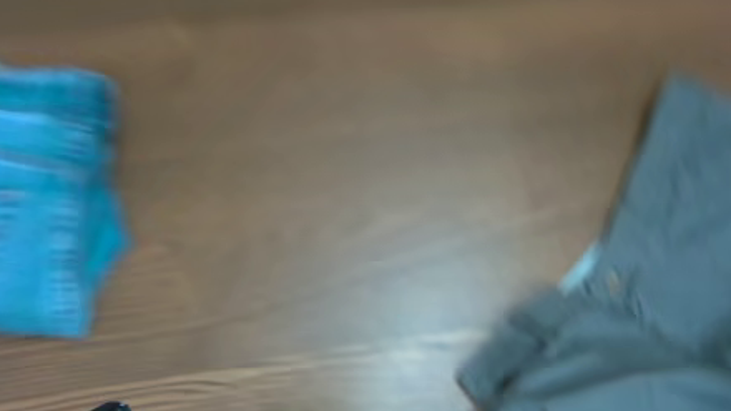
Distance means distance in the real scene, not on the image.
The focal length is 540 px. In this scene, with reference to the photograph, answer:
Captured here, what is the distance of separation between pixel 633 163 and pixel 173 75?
48.9 cm

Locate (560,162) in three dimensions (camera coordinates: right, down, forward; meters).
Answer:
(0.204, -0.045, 0.556)

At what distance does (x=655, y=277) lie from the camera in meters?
0.50

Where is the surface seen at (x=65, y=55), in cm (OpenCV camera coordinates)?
(-30.8, -15.3, 58.6)

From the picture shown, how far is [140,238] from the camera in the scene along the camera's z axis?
51.2cm

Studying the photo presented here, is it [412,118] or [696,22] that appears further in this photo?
[696,22]

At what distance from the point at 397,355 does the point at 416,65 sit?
12.20 inches

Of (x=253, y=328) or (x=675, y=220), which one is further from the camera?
(x=675, y=220)

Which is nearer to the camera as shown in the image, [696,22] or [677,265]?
[677,265]

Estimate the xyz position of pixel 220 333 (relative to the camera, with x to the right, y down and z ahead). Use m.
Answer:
(-0.128, 0.114, 0.481)

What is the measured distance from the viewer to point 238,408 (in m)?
0.46

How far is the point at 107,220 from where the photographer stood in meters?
0.50

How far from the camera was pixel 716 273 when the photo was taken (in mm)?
504

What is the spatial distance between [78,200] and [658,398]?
501mm

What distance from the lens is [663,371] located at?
0.41 metres

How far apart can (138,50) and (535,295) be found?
47.8 centimetres

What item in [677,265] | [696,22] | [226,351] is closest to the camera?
[226,351]

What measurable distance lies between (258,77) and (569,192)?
1.128 ft

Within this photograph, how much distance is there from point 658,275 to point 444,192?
224 millimetres

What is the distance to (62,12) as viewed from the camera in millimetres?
598

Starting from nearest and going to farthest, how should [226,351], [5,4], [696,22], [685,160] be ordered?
[226,351], [685,160], [5,4], [696,22]

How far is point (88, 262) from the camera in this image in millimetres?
480

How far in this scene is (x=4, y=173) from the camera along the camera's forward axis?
1.565ft
